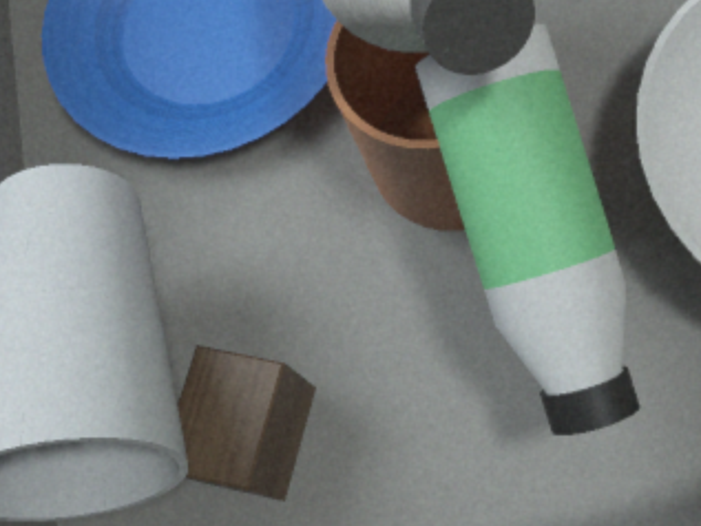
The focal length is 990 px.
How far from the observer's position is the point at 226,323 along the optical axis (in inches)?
16.86

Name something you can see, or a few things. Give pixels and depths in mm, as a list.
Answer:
- block [244,421]: 362 mm
- bottle [538,230]: 294 mm
- plate [186,23]: 476 mm

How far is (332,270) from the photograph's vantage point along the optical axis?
42.6cm

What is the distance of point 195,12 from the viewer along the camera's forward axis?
477 millimetres

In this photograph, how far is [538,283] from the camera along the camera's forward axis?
29.6 centimetres

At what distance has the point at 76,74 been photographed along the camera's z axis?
46.7cm

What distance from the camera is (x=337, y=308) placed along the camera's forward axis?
0.42 m
